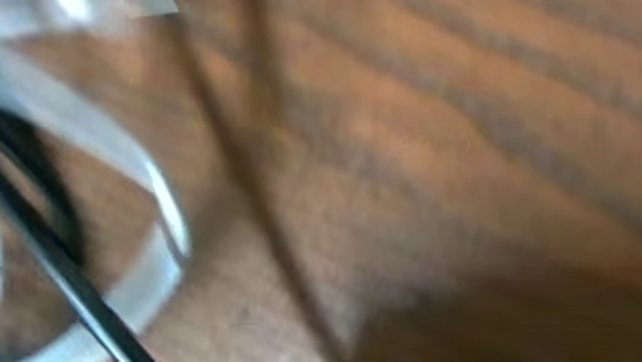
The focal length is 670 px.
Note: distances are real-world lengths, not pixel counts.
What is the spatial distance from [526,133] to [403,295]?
0.039 metres

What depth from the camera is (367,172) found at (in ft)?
0.448

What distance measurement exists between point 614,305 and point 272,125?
79 mm

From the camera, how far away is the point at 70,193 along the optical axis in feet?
0.536

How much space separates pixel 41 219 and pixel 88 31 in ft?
0.156

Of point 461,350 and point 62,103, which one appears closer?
point 461,350

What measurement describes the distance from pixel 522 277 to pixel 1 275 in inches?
4.83

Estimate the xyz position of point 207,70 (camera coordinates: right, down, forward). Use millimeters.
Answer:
(-25, -25, 157)

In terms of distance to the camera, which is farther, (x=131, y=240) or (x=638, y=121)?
(x=131, y=240)

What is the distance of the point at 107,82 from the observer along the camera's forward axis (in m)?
0.167

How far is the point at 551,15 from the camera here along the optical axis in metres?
0.129

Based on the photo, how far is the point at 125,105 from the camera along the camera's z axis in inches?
6.42

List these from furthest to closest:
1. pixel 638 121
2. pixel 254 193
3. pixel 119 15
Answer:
pixel 119 15 > pixel 254 193 > pixel 638 121

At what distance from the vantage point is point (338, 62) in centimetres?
14.5

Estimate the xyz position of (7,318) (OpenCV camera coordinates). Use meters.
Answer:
(-0.074, 0.033, 0.162)

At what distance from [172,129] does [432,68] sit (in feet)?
0.201

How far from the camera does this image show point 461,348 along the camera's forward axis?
122 millimetres

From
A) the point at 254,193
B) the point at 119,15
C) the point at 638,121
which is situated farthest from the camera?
the point at 119,15

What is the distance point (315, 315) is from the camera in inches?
5.27

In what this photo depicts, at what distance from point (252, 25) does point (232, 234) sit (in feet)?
0.156

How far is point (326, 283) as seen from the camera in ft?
0.442

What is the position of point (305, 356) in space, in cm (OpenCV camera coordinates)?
(-0.3, 3.6, 13.3)

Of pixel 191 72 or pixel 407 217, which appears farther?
pixel 191 72
